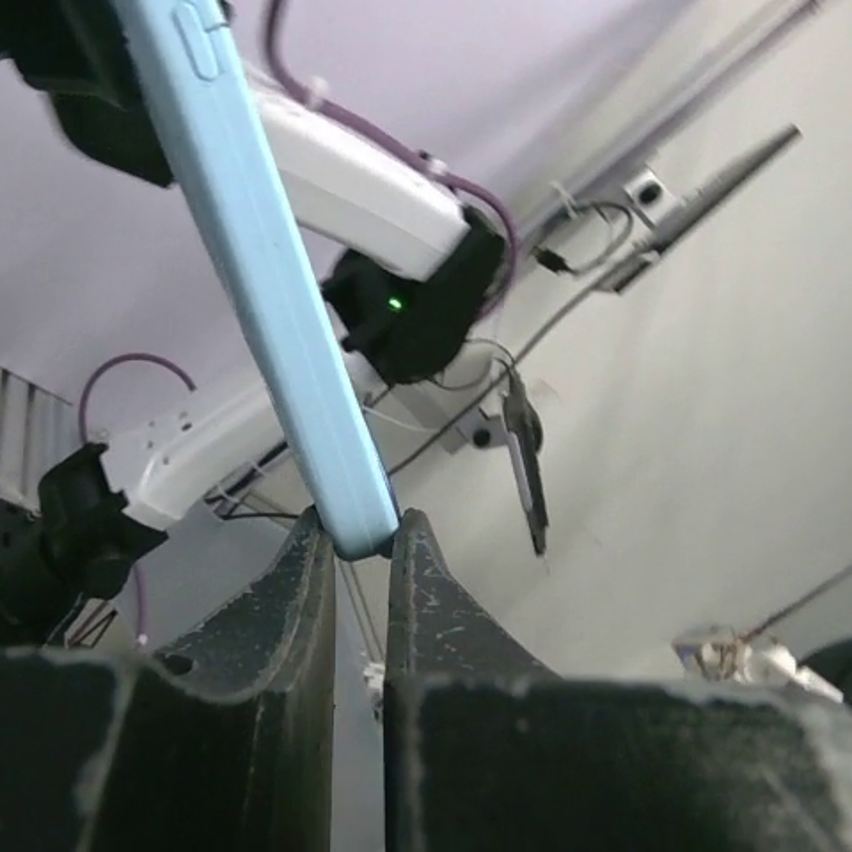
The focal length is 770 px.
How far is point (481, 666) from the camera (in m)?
0.08
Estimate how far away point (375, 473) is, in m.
0.13
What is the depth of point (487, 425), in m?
0.97
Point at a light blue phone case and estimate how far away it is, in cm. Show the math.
Location: (181, 45)
Edge pixels: (225, 285), (306, 257)
Apparent size = sqrt((306 - 225)^2 + (285 - 257)^2) = 86 px
Real size: about 1.3 cm
Distance = focal length * real size / apparent size = 770 * 1.3 / 86 = 11.6 cm
